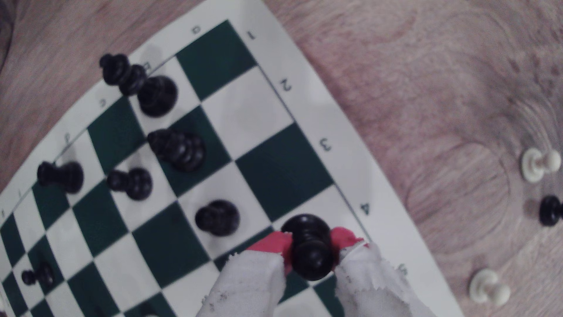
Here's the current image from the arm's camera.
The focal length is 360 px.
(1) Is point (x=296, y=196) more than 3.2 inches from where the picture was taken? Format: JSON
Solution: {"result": true}
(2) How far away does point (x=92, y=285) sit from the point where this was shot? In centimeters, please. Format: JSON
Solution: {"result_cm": 17.8}
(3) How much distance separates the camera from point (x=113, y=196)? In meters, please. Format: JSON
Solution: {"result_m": 0.182}
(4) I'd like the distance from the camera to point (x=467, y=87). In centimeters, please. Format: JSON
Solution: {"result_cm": 17.0}
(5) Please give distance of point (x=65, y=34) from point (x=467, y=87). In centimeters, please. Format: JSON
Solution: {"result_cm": 27.5}
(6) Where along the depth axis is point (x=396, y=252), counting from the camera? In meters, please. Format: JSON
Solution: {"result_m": 0.166}
